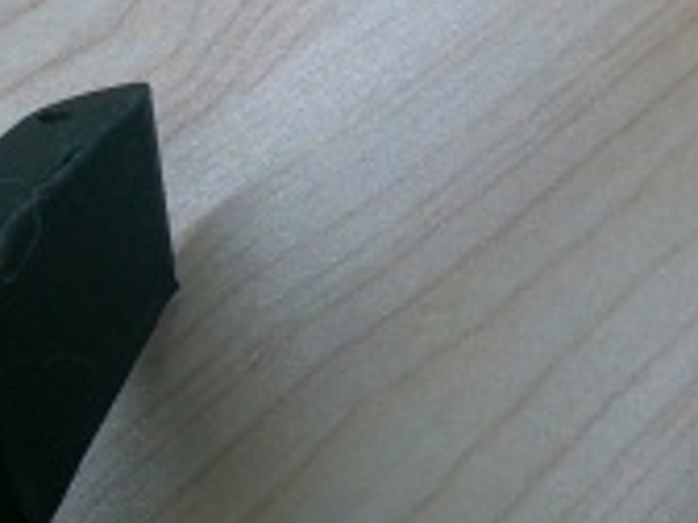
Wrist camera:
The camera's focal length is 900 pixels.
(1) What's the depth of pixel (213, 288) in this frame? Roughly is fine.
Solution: It's roughly 0.11m from the lens.
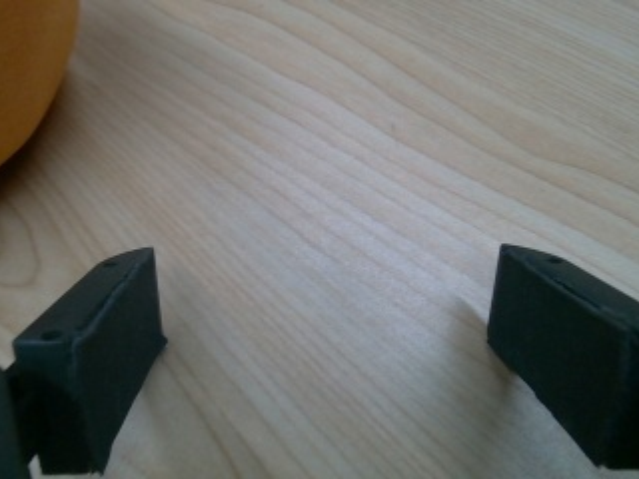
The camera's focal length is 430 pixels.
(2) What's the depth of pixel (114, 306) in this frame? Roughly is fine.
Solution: It's roughly 0.07m from the lens.
